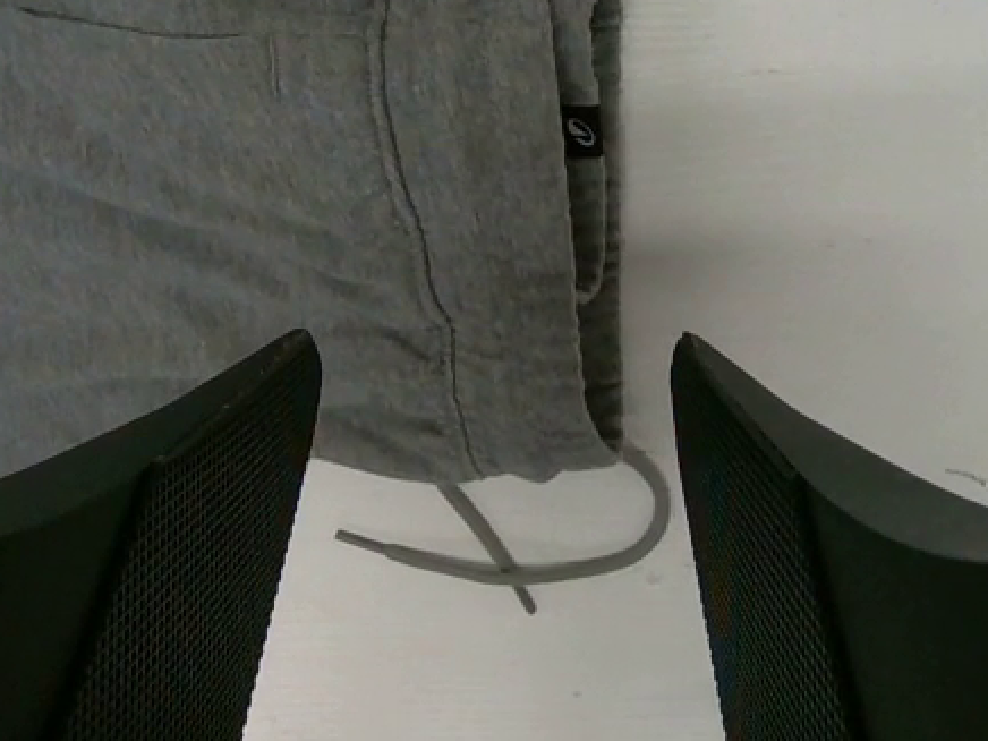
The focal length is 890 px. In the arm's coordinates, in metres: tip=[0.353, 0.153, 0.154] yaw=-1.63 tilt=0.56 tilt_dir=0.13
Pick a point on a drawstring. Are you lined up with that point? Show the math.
Drawstring: pixel (556, 572)
Going straight down, the gripper lands at: (553, 182)
Offset right in the image ~ 0.002 m
Offset up in the image ~ -0.163 m
Image right, in the arm's axes = (cos(yaw), sin(yaw)) = (cos(-1.63), sin(-1.63)) = (-0.059, -0.998)
Image up, in the arm's axes = (-sin(yaw), cos(yaw)) = (0.998, -0.059)
Move = offset right * image right + offset up * image up = 0.002 * (-0.059, -0.998) + (-0.163) * (0.998, -0.059) = (-0.163, 0.008) m
Goal = tip + move = (0.353, 0.153) + (-0.163, 0.008) = (0.190, 0.161) m
Length of the move = sqrt((-0.163)**2 + 0.008**2) = 0.163 m
Lined up (within 0.02 m)? 0.163 >= 0.02, so no
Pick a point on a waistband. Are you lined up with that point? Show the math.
Waistband: pixel (483, 148)
Going straight down, the gripper lands at: (553, 182)
Offset right in the image ~ -0.020 m
Offset up in the image ~ 0.009 m
Image right, in the arm's axes = (cos(yaw), sin(yaw)) = (cos(-1.63), sin(-1.63)) = (-0.059, -0.998)
Image up, in the arm's axes = (-sin(yaw), cos(yaw)) = (0.998, -0.059)
Move = offset right * image right + offset up * image up = -0.020 * (-0.059, -0.998) + 0.009 * (0.998, -0.059) = (0.010, 0.019) m
Goal = tip + move = (0.353, 0.153) + (0.010, 0.019) = (0.363, 0.172) m
Length of the move = sqrt(0.010**2 + 0.019**2) = 0.021 m
Lined up (within 0.02 m)? 0.021 >= 0.02, so no
